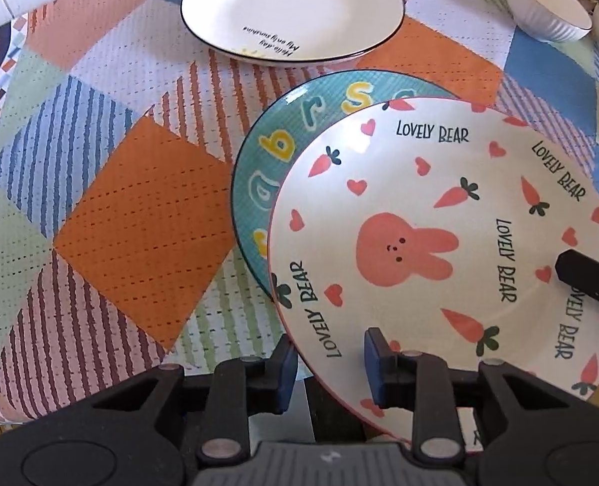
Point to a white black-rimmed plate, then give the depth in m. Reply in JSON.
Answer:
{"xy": [294, 10], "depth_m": 0.305}

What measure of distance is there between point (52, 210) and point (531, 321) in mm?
330

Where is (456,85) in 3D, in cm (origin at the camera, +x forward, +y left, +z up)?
(29.1, -13.7, 14.2)

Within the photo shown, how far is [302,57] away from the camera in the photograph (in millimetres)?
282

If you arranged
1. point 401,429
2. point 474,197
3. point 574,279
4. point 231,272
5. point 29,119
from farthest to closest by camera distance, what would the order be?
point 29,119 > point 231,272 > point 474,197 > point 574,279 > point 401,429

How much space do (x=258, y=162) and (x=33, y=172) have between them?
0.200 m

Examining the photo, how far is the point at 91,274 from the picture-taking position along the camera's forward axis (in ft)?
0.749

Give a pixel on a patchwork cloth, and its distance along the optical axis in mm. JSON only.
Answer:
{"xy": [134, 185], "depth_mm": 250}

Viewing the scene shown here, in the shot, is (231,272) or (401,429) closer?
(401,429)

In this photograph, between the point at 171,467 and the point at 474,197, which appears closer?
the point at 171,467

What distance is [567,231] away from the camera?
17.9cm

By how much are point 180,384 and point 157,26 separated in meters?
0.345

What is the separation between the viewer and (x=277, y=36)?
29.2 cm

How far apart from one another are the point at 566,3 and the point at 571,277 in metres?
0.404

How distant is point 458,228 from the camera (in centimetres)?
19.6

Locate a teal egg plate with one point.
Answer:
(289, 145)

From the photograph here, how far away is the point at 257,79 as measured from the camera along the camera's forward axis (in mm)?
283

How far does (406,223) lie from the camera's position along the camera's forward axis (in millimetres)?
197

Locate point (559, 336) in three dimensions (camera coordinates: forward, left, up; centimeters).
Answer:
(15.7, -13.5, -4.8)

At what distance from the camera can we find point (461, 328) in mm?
173
